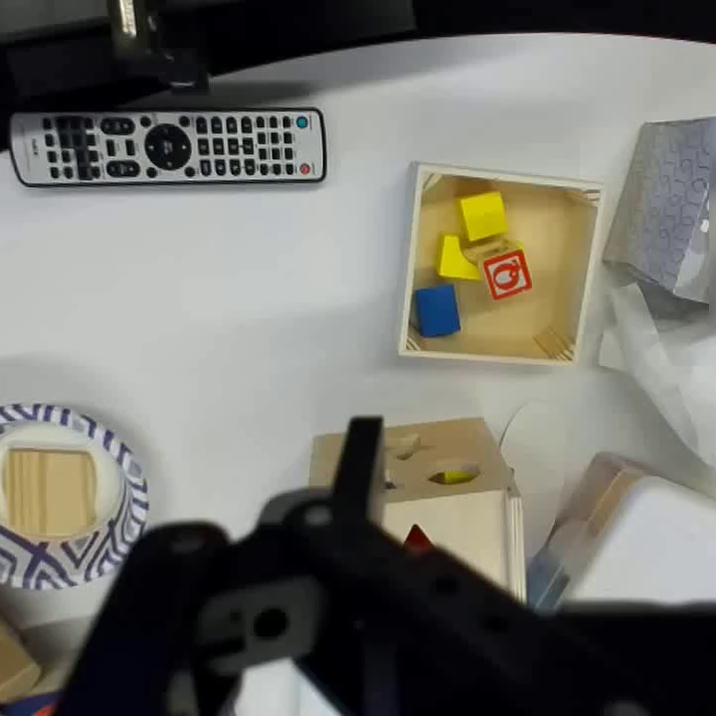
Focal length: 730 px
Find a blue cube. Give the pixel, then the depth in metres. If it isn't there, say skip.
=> (437,309), 0.54 m
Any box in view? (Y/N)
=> Y.
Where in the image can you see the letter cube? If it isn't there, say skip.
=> (507,275)
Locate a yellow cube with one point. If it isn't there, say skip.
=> (481,216)
